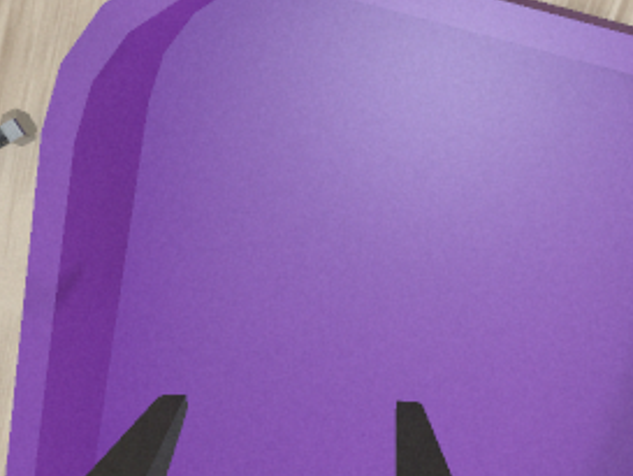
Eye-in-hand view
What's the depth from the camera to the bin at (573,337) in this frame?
About 27.1 cm
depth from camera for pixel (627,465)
About 28.3 cm
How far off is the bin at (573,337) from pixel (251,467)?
About 11.9 cm
